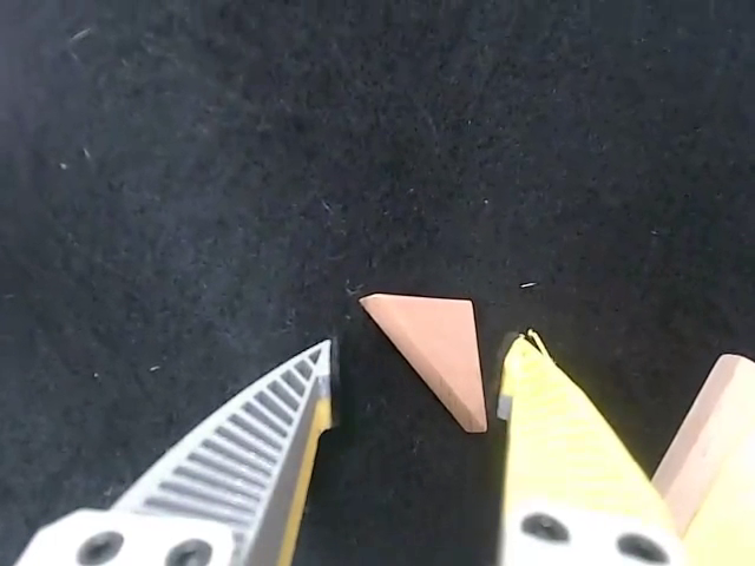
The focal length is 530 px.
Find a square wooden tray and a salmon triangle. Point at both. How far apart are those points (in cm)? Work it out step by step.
Square wooden tray: at (708, 436), depth ≈ 15.4 cm
Salmon triangle: at (429, 355), depth ≈ 16.1 cm
Gap across the image ≈ 8.3 cm
Depth gap = 16.1 - 15.4 = 0.7 cm
Distance = sqrt(gap across the image^2 + depth gap^2) = sqrt(8.3^2 + 0.7^2) = 8.3 cm
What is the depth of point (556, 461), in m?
0.096
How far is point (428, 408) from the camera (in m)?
0.161
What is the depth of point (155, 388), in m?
0.162
